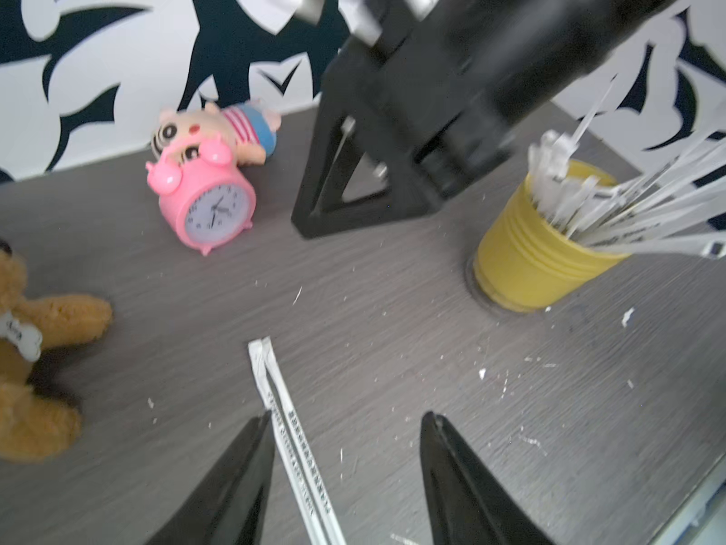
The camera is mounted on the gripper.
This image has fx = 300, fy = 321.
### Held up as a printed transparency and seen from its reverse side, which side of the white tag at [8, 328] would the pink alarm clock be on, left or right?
left

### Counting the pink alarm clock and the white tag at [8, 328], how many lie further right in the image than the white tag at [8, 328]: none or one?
one

